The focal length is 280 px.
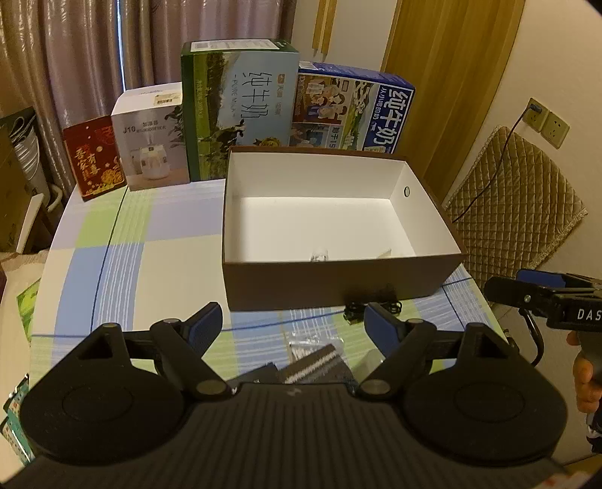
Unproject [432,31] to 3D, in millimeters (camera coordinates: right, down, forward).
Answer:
(360, -532, 505)

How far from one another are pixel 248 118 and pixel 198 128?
9.3 cm

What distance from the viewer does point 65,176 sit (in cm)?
117.6

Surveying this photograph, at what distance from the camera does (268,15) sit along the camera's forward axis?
1.01 metres

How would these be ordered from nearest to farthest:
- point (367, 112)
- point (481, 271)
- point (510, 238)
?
point (367, 112)
point (510, 238)
point (481, 271)

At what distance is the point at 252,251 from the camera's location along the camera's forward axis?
460mm

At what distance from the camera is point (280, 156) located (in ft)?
1.57

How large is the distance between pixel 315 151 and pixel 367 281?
0.25 m

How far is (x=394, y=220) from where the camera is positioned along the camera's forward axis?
552 mm

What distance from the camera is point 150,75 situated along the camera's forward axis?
3.426 ft

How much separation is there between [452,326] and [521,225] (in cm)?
54.7

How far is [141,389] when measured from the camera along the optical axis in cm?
5.3

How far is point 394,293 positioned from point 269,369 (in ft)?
0.73

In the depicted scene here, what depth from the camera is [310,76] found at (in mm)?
483

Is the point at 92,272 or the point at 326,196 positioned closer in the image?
the point at 92,272

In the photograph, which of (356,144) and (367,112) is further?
(356,144)

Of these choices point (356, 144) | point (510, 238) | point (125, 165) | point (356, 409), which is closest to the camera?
point (356, 409)

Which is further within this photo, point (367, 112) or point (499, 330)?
point (367, 112)

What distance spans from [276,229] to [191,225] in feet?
0.50

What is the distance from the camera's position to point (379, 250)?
0.50 m

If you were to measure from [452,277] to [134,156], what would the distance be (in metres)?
0.65

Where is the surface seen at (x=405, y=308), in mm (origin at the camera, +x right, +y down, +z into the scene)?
(184, 114, 423)

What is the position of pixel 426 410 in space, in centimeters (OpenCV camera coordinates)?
(2.9, 3.8, 4.8)
